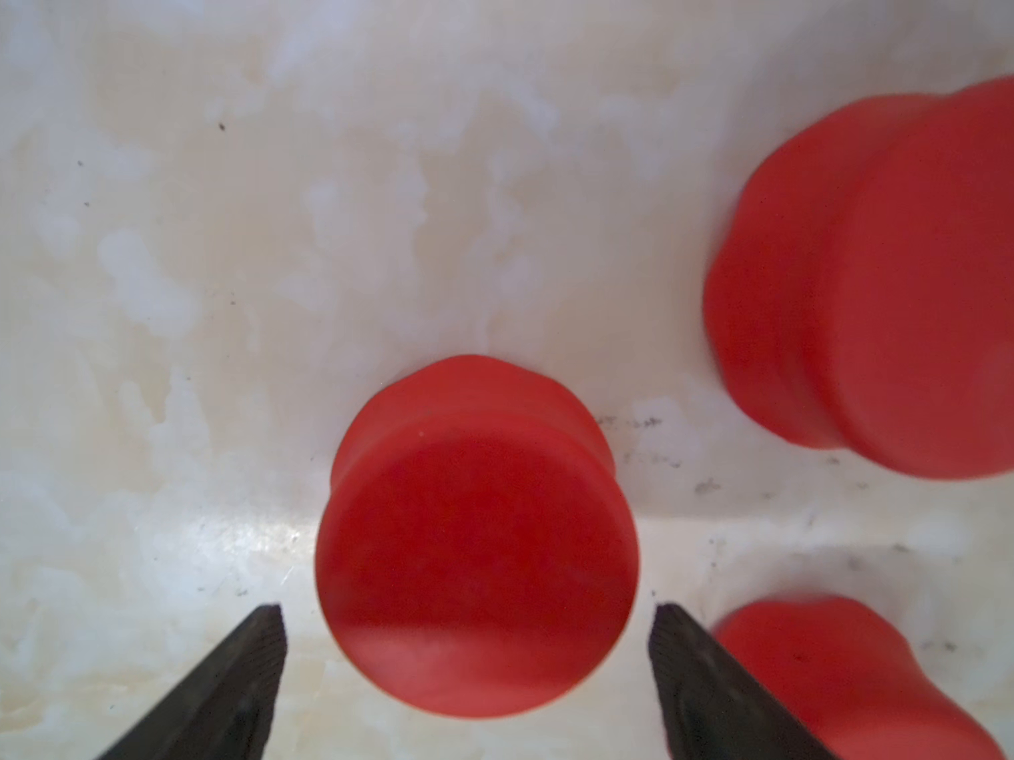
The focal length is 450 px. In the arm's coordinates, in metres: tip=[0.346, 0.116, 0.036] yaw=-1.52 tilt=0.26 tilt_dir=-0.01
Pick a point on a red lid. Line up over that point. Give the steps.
Red lid: at (478, 538)
Going straight down, the gripper lands at: (469, 639)
Offset right in the image ≈ 0.001 m
Offset up in the image ≈ 0.025 m
Image right, in the arm's axes = (cos(yaw), sin(yaw)) = (cos(-1.52), sin(-1.52)) = (0.051, -0.999)
Image up, in the arm's axes = (-sin(yaw), cos(yaw)) = (0.999, 0.051)
Move = offset right × image right + offset up × image up = 0.001 × (0.051, -0.999) + 0.025 × (0.999, 0.051) = (0.025, 0.000) m
New position = tip + move = (0.346, 0.116) + (0.025, 0.000) = (0.371, 0.116) m
Length of the move = √(0.025² + 0.000²) = 0.025 m
Lined up to begin with (within 0.02 m)? 0.025 ≥ 0.02, so no
